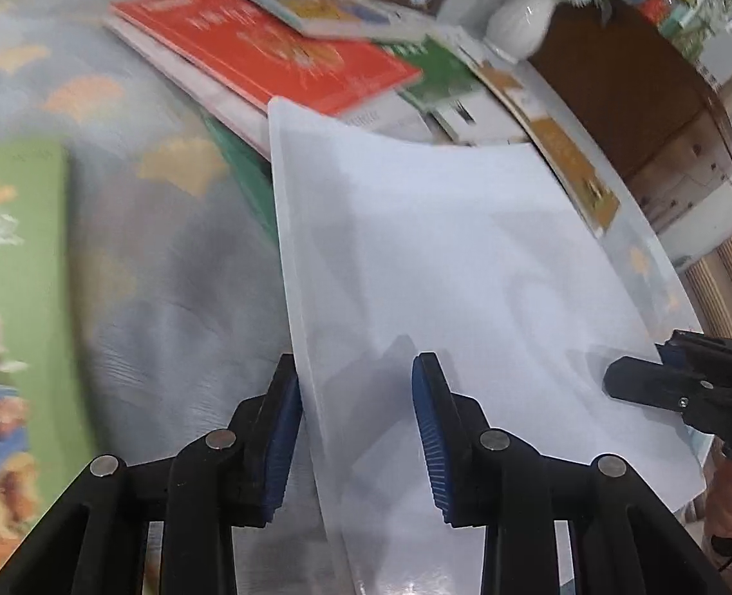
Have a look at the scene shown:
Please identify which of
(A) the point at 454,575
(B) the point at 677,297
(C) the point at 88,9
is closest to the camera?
(A) the point at 454,575

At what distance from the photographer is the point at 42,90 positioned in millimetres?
157

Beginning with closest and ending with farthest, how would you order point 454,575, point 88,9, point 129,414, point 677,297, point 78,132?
point 454,575, point 129,414, point 78,132, point 88,9, point 677,297

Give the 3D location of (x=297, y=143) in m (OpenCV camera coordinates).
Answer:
(-0.028, -0.062, 0.150)

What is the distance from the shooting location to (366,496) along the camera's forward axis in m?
0.11

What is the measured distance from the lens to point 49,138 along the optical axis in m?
0.14

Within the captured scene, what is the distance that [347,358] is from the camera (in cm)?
12.1

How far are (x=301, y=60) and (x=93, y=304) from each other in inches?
8.33

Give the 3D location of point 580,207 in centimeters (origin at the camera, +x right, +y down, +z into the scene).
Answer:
(21.2, -8.5, 34.1)

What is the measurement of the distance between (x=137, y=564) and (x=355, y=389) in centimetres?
8.0

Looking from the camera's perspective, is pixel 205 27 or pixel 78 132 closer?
pixel 78 132

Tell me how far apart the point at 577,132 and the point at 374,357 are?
594 mm

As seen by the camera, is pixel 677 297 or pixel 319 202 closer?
pixel 319 202

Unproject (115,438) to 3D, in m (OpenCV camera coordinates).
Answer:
(-0.091, 0.055, 0.119)

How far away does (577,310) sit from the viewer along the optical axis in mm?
163

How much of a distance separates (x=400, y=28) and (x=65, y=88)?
1.014 feet

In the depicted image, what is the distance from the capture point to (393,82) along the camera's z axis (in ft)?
0.87

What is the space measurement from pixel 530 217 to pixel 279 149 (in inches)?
4.86

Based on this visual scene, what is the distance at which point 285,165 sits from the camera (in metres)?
0.14

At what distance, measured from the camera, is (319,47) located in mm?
260

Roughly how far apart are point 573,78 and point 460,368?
69.7 centimetres

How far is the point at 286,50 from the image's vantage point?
243mm

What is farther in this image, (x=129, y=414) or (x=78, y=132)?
(x=78, y=132)
